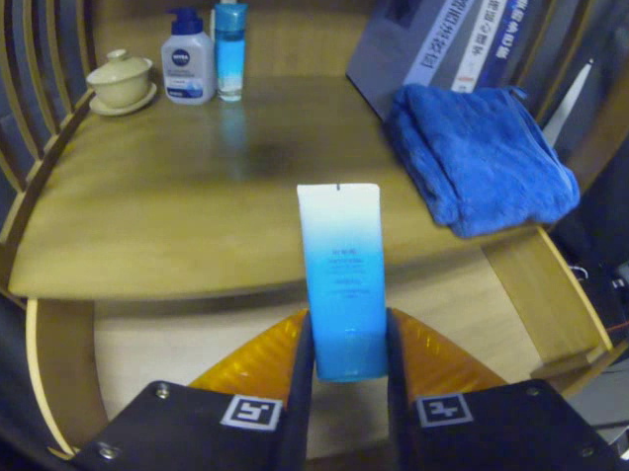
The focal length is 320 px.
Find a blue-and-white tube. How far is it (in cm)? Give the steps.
Location: (343, 275)
Endpoints: (306, 284), (384, 280)
Size in pixels = sqrt((384 - 306)^2 + (284 - 280)^2) = 78 px
Physical size ≈ 3.2 cm
Distance = focal length * physical size / size in pixels = 320 * 3.2 / 78 = 13.1 cm
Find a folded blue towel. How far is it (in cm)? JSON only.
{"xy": [478, 161], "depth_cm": 26.1}
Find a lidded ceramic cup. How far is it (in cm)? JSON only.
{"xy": [120, 82], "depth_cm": 27.3}
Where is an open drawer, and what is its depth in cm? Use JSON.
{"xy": [177, 340], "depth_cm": 25.9}
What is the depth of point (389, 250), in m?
0.248
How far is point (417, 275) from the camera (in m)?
0.369
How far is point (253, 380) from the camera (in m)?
0.079
